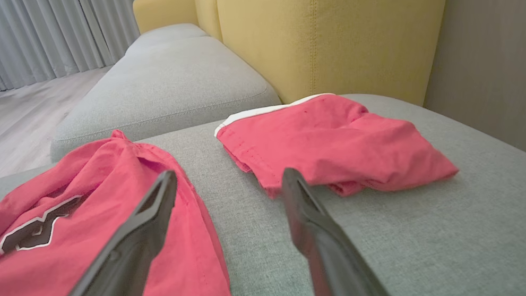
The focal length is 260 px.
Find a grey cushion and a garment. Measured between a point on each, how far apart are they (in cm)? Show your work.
Grey cushion: at (174, 86), depth ~ 64.3 cm
Garment: at (354, 150), depth ~ 20.8 cm
Offset in the image plane ~ 28.2 cm
Depth offset = 64.3 - 20.8 = 43.5 cm
Total distance = sqrt(offset in the image plane**2 + depth offset**2) = sqrt(28.2**2 + 43.5**2) = 51.8 cm
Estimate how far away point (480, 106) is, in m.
0.502
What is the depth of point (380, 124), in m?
0.246
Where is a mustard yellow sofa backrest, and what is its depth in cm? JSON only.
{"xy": [323, 11], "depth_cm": 46.9}
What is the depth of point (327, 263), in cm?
6.9
